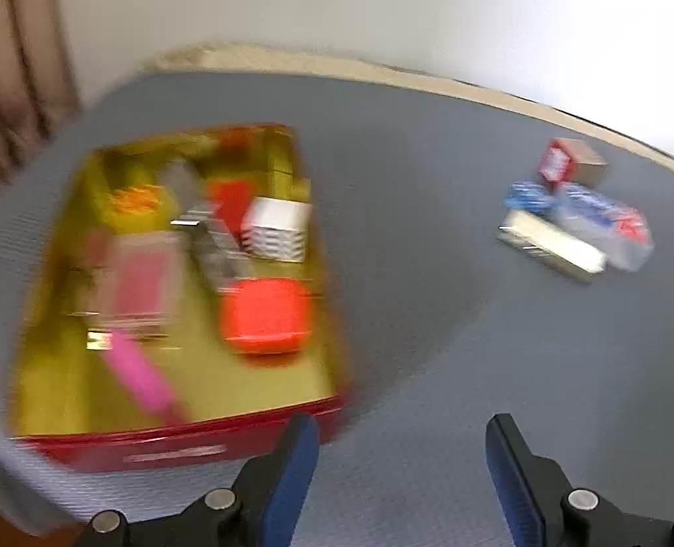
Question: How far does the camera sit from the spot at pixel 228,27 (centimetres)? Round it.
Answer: Seen from the camera, the spot at pixel 228,27 lies at a depth of 54 cm.

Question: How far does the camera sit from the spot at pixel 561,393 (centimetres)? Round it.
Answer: Seen from the camera, the spot at pixel 561,393 lies at a depth of 22 cm.

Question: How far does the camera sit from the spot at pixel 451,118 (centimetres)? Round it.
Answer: Seen from the camera, the spot at pixel 451,118 lies at a depth of 43 cm.

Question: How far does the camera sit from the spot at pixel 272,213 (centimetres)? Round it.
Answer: Seen from the camera, the spot at pixel 272,213 lies at a depth of 26 cm.

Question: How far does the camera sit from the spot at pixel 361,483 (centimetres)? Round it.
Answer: Seen from the camera, the spot at pixel 361,483 lies at a depth of 18 cm.

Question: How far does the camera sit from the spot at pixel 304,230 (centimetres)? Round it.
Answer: Seen from the camera, the spot at pixel 304,230 lies at a depth of 26 cm.

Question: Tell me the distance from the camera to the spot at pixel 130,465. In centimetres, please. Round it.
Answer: The camera is separated from the spot at pixel 130,465 by 18 cm.

